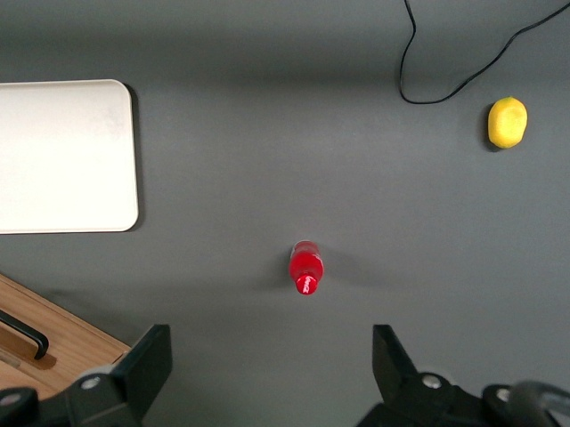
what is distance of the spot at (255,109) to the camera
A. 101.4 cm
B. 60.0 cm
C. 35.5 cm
B
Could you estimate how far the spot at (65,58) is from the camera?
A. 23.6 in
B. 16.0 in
A
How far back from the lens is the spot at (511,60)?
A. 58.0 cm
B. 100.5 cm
A
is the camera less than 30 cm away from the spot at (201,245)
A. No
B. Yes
A
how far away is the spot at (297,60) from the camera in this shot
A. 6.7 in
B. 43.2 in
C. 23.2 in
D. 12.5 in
C
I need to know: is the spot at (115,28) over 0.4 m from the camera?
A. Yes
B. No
A
